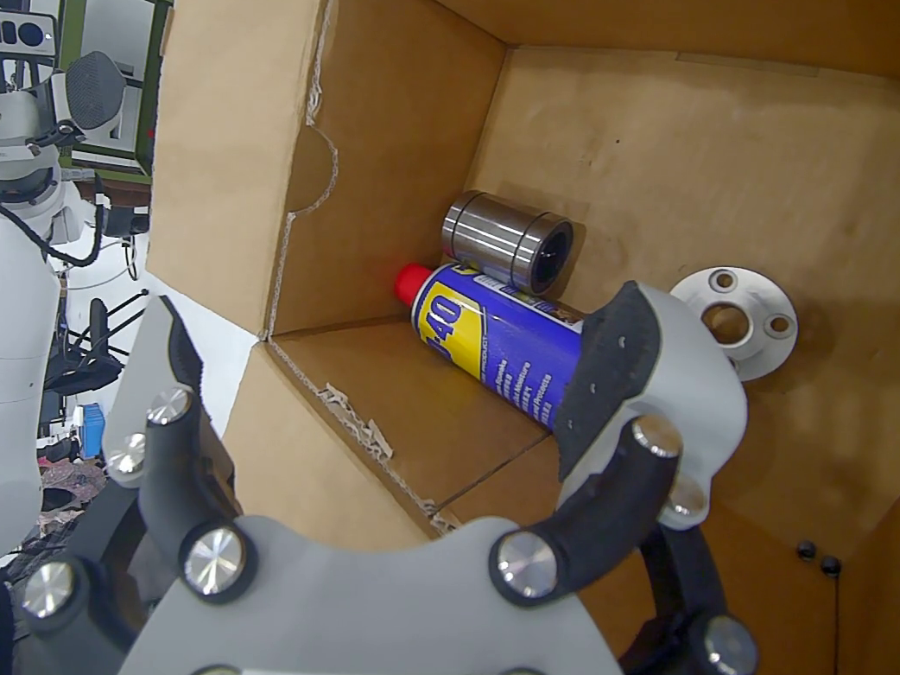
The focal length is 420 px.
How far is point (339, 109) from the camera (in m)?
0.229
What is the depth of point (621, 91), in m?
0.242
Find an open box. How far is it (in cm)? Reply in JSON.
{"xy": [405, 98], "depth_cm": 25.4}
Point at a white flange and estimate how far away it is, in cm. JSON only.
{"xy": [733, 321], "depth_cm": 20.0}
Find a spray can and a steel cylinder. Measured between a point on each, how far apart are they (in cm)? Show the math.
Spray can: pixel (500, 349), depth ≈ 24.0 cm
Steel cylinder: pixel (503, 239), depth ≈ 24.9 cm
Offset in the image plane ≈ 6.5 cm
Depth offset = 24.9 - 24.0 = 0.9 cm
Total distance = sqrt(offset in the image plane^2 + depth offset^2) = sqrt(6.5^2 + 0.9^2) = 6.6 cm
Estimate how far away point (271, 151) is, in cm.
23.0
